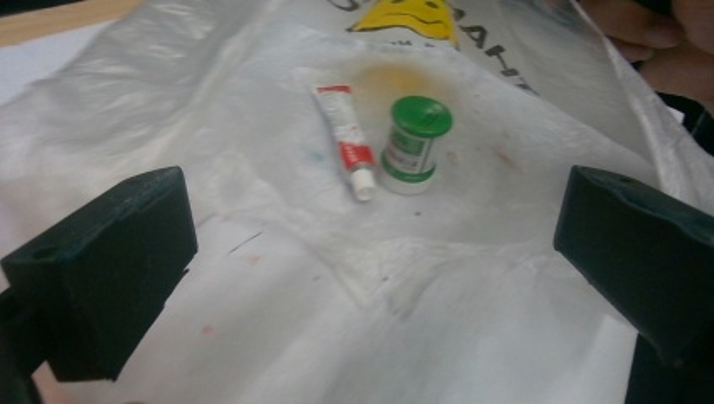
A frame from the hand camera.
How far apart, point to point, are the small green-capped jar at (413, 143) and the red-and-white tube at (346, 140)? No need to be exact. 2 inches
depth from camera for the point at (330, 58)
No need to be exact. 14 inches
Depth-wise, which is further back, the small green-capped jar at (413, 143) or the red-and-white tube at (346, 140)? the red-and-white tube
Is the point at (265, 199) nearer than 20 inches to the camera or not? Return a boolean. true
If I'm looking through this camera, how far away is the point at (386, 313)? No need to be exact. 8 inches
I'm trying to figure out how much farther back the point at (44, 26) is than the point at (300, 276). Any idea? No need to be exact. 6 inches
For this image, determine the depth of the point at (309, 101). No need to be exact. 12 inches
